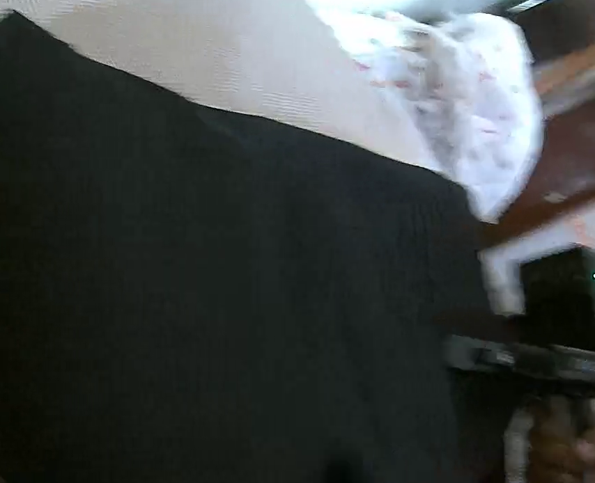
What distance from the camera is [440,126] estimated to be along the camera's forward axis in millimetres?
892

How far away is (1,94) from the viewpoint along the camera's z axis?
109 millimetres

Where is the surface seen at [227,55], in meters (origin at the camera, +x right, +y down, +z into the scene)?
(-0.042, -0.122, 0.257)

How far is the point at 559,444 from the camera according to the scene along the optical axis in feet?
0.806

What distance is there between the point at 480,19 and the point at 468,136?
355 mm

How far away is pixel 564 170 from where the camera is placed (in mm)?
2650

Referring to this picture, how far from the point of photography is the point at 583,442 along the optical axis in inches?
9.34

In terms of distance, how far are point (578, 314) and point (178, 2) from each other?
13.62 inches

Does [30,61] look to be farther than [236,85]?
No

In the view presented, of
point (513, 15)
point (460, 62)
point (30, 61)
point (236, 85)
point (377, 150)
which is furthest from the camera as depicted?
point (513, 15)

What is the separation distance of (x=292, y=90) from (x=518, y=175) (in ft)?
2.983

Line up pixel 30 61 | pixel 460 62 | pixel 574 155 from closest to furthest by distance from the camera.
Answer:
1. pixel 30 61
2. pixel 460 62
3. pixel 574 155

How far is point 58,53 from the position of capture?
0.442 feet

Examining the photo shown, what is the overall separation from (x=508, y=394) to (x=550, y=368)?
0.048 meters

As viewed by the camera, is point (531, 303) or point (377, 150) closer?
point (531, 303)

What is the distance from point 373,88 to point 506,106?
0.586 metres

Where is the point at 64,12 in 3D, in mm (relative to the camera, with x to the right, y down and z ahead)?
(-102, -113, 157)

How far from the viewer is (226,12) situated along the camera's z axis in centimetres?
29.7

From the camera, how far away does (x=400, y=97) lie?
2.921ft

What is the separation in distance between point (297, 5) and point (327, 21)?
340 millimetres

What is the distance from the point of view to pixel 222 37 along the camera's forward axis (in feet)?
0.871

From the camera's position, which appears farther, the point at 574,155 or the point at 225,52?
the point at 574,155

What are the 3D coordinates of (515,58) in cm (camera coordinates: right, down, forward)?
(60.0, -54.6, 101.9)
